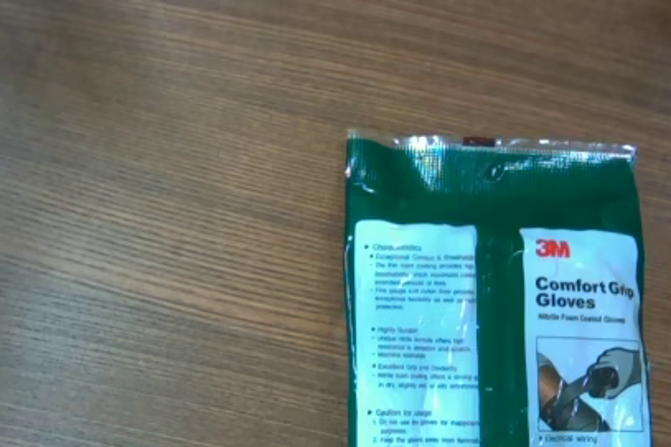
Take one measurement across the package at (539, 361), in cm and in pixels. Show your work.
True size ≈ 12.8 cm
Endpoints: (352, 363), (645, 361)
Size in pixels = √((645 − 352)² + (363 − 361)²) = 293 px
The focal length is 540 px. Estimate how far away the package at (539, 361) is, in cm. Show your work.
Distance = focal length × true size ÷ size in pixels = 540 × 12.8 ÷ 293 = 23.6 cm
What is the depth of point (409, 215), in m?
0.235
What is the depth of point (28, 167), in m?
0.238
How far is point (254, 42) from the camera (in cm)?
25.1
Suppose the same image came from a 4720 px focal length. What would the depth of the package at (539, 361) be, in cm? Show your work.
Distance = focal length × true size ÷ size in pixels = 4720 × 12.8 ÷ 293 = 206.2 cm
